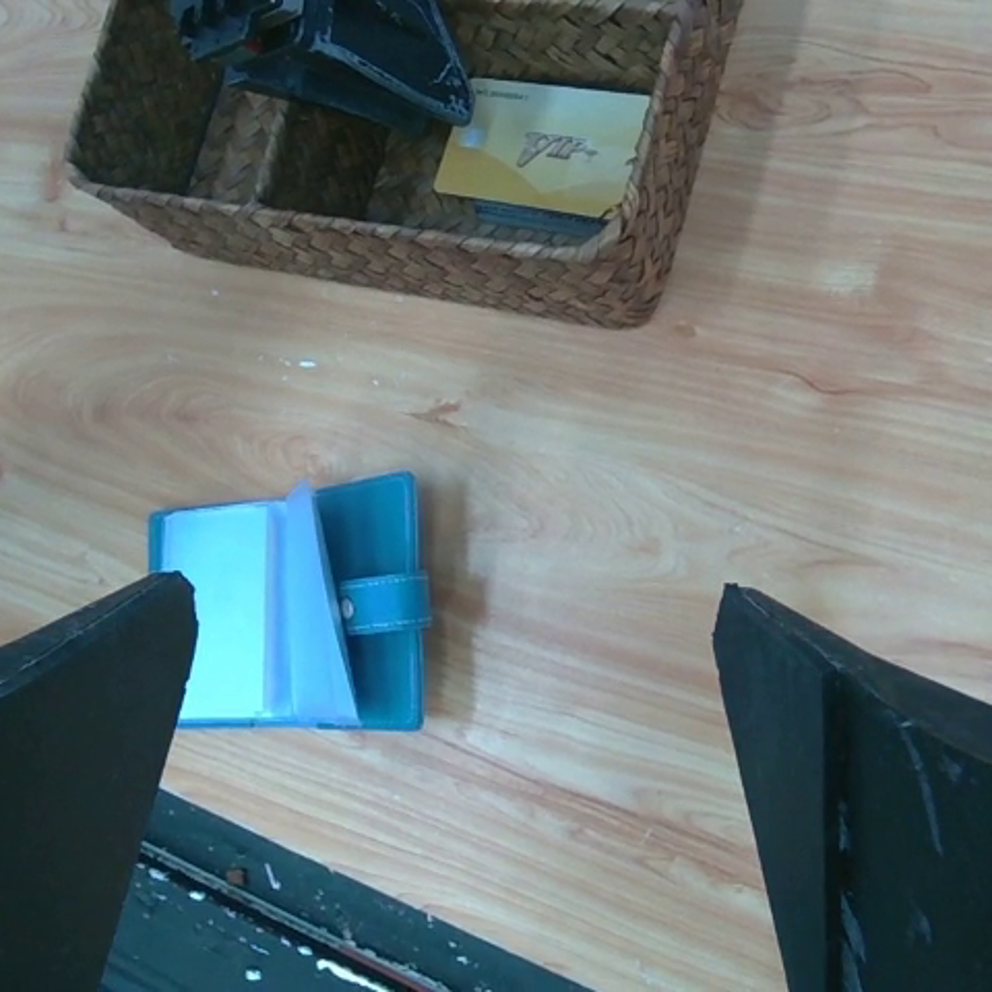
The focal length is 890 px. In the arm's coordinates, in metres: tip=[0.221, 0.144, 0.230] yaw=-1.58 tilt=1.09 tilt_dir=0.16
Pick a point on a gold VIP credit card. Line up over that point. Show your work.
Gold VIP credit card: at (540, 153)
Going straight down, the gripper lands at: (646, 630)
Error right in the image ≈ -0.032 m
Error up in the image ≈ 0.196 m
Image right, in the arm's axes = (cos(yaw), sin(yaw)) = (cos(-1.58), sin(-1.58)) = (-0.009, -1.000)
Image up, in the arm's axes = (-sin(yaw), cos(yaw)) = (1.000, -0.009)
Move = error right · image right + error up · image up = -0.032 · (-0.009, -1.000) + 0.196 · (1.000, -0.009) = (0.196, 0.030) m
New position = tip + move = (0.221, 0.144) + (0.196, 0.030) = (0.417, 0.174) m
Distance to move = √(0.196² + 0.030²) = 0.198 m
Lined up before the move (within 0.02 m)? 0.198 ≥ 0.02, so no
